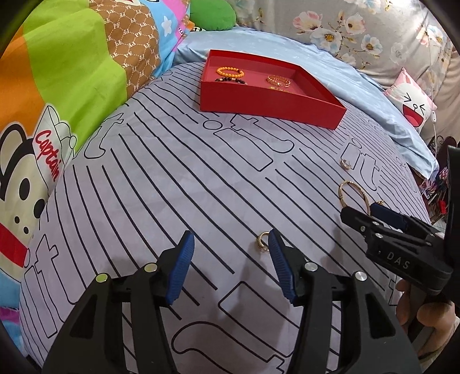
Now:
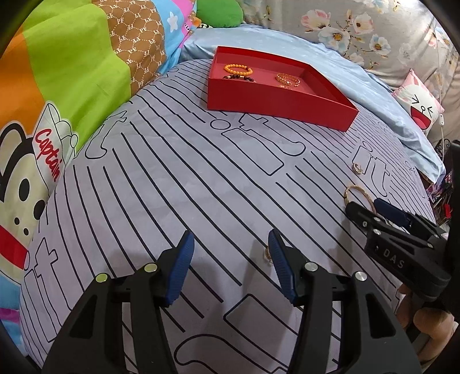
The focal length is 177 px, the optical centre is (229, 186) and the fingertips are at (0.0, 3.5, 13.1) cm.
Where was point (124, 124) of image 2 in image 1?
[121, 125]
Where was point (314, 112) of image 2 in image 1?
[304, 112]
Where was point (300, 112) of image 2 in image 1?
[289, 112]
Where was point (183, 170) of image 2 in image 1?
[178, 168]
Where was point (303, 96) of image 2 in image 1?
[293, 96]
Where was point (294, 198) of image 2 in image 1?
[284, 192]
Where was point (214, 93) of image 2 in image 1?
[207, 95]
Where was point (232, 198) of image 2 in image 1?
[224, 194]
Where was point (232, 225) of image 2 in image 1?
[225, 218]
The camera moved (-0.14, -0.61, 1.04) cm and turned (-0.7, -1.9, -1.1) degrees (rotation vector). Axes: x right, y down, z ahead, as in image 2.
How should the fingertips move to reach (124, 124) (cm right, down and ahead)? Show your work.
Match in image 1: (121, 125)
Lens distortion: too large to triangulate
Depth ≈ 19.4 cm
Right of the camera ≈ -13.9 cm
Down from the camera ≈ -8.3 cm
Offset = (right, down, depth) − fingertips = (-13.9, -8.3, 19.4) − (0.0, 3.5, 13.1) = (-13.9, -11.8, 6.3) cm
Between the fingers? no
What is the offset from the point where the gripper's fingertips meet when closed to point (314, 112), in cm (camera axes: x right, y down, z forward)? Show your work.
Match in image 1: (304, 112)
Lens distortion: too large to triangulate
Depth ≈ 22.7 cm
Right of the camera ≈ 12.8 cm
Down from the camera ≈ -11.1 cm
Offset = (right, down, depth) − fingertips = (12.8, -11.1, 22.7) − (0.0, 3.5, 13.1) = (12.8, -14.6, 9.6) cm
Between the fingers? no
